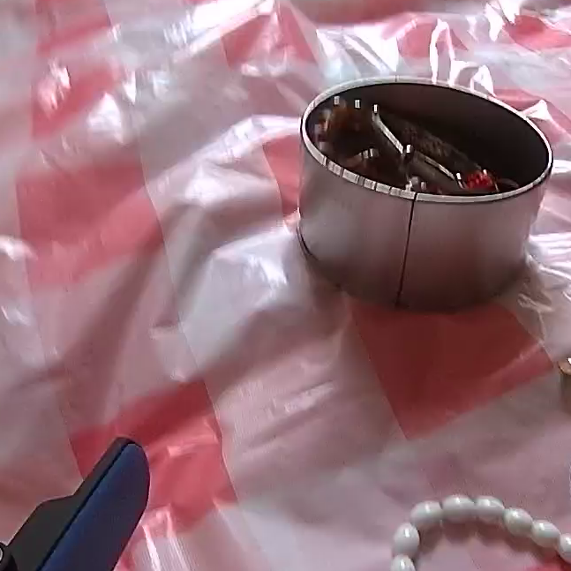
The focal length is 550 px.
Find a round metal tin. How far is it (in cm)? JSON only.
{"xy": [420, 212], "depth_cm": 17.2}
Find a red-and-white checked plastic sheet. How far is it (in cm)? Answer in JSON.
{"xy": [7, 266], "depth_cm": 17.3}
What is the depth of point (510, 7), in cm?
39.6
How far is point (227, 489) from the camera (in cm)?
15.1
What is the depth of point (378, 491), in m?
0.16
